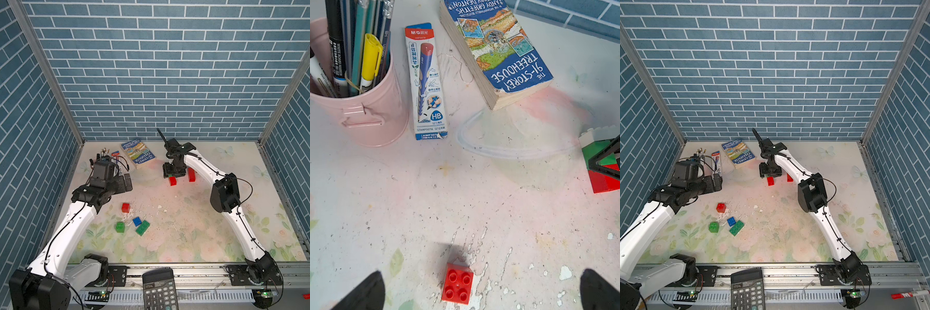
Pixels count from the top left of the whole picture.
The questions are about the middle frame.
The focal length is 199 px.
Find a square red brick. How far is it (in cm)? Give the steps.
Pixel: (457, 283)
Opposite edges: (444, 281), (472, 286)
Apparent size = √((472 - 444)² + (286 - 281)²) = 28 px
True size ≈ 3.2 cm
Distance = focal length · true size / apparent size = 199 · 3.2 / 28 = 22.7 cm
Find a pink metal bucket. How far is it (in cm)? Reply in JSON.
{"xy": [363, 114], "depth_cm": 20.7}
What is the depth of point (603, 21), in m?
0.461
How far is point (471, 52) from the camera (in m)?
0.329
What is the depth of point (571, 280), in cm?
29.6
